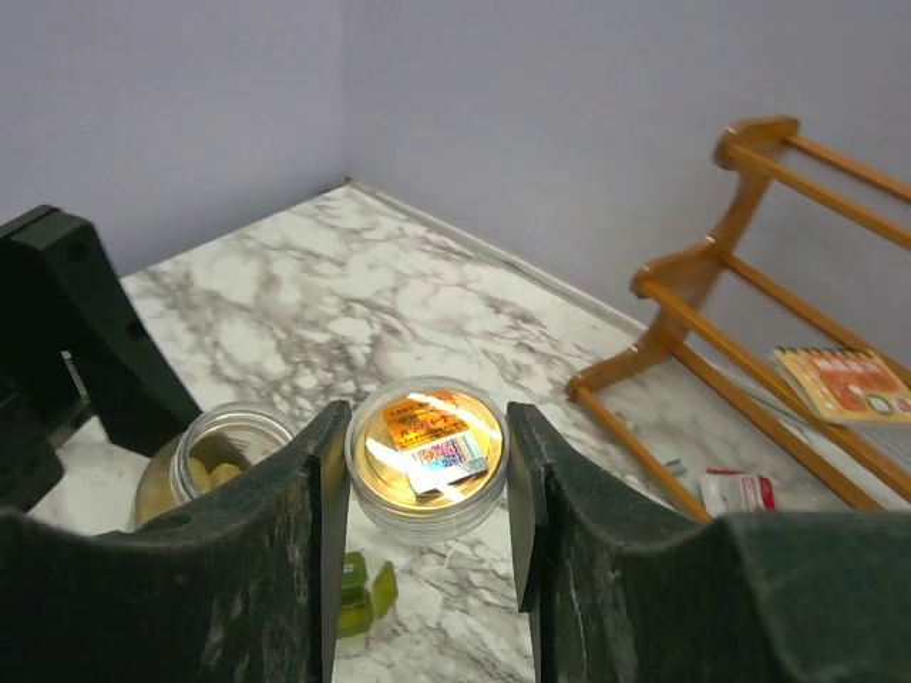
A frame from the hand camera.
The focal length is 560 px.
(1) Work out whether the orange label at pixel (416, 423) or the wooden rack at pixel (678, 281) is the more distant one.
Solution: wooden rack
